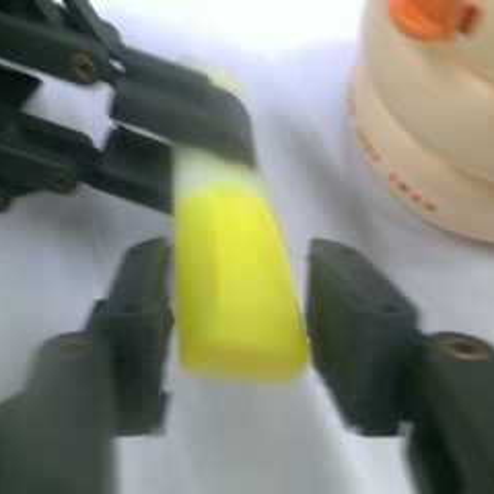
A grasp on the yellow cap near x=237, y=278 requires a jaw opening of about 22 mm.
